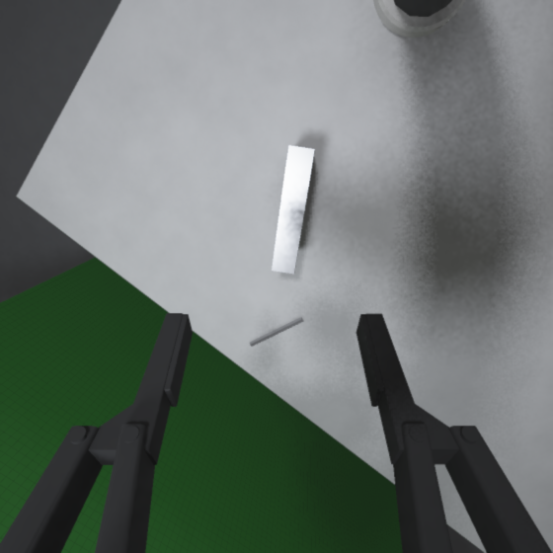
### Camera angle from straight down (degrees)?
20

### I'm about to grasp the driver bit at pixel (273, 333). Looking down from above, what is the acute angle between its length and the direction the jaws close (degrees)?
31

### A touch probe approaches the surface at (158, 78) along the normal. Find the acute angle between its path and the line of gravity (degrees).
0

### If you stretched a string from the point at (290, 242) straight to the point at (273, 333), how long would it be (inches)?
6.8

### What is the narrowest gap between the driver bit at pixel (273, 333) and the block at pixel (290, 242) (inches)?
3.6

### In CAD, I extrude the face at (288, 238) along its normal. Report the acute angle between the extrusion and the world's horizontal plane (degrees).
90

